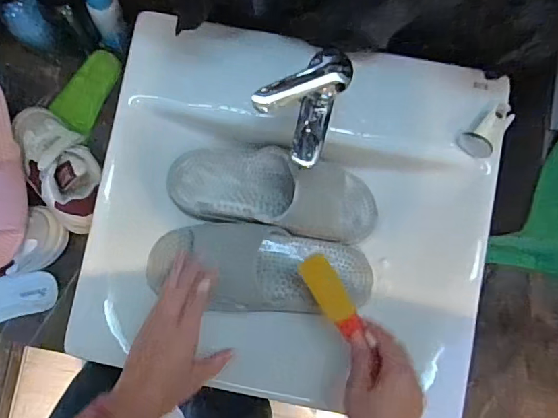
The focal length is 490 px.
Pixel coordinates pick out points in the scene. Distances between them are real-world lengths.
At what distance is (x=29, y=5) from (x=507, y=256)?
70.8cm

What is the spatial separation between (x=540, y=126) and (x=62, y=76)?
62.0cm

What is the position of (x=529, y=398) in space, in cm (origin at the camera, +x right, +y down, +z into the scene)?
(32.7, 25.2, 70.0)

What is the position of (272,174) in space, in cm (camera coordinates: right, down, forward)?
(-1.0, -4.2, 59.7)

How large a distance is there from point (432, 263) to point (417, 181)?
0.099 metres

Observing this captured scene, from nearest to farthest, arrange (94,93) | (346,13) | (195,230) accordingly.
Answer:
1. (346,13)
2. (195,230)
3. (94,93)

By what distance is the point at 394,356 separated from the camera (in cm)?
48.9

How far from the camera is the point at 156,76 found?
21.82 inches

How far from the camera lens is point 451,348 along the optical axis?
0.581 m

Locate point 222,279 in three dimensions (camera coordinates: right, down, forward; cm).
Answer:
(-6.9, 8.4, 57.6)

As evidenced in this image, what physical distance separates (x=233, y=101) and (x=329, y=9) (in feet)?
0.475

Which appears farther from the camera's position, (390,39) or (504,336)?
(504,336)

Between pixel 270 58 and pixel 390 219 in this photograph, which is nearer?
pixel 270 58

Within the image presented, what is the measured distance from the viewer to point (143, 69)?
55.1cm

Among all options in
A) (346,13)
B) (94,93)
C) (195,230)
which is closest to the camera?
(346,13)

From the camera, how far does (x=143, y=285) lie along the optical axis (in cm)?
56.0

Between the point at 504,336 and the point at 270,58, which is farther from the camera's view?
the point at 504,336

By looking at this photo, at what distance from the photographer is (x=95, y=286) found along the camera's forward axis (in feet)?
1.770

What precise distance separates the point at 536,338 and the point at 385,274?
24.6 centimetres

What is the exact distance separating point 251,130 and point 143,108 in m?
0.132

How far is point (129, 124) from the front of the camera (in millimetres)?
555

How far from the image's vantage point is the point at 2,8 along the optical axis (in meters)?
0.577

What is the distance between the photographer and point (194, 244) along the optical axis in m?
0.579
